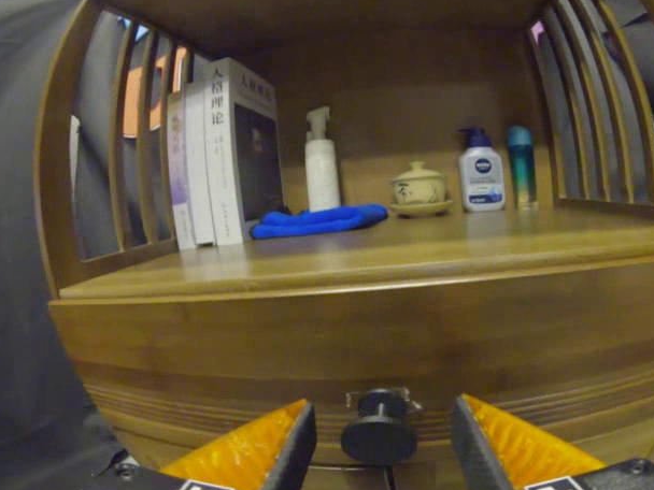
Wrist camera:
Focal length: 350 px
**the spot at (584, 240) vs the small lidded ceramic cup at (420, 190), which is further away
Tell me briefly.**
The small lidded ceramic cup at (420, 190), by depth.

**Camera-wise, the white lotion bottle at (482, 171) or the spot at (473, 245), which is closer? Tell me briefly.**
Should be the spot at (473, 245).

**Need depth of the white pump bottle at (321, 163) from the camera. I need it in centimetres. Answer in a sentence.**
It's about 46.8 cm away.

**quick check: the spot at (472, 406) or the spot at (318, 375) closer to cam? Answer in a sentence.**
The spot at (472, 406) is in front.

**Where along the depth axis is the spot at (275, 125), counting from the camera (centimetres)? Tell me briefly.**
51.2 cm or so.

**Tell me how far into the scene the spot at (198, 150) sits, measured from the camera. I need it in centimetres. Answer in a sentence.**
Its depth is about 38.5 cm.

**Let me know the depth of the spot at (452, 284). I need it in centimetres. Tell me briefly.**
15.2 cm or so.

**If I drew a straight line from the white lotion bottle at (482, 171) to the small lidded ceramic cup at (420, 190), how long would it be (centimetres)? Answer in a sentence.**
My estimate is 10.4 cm.

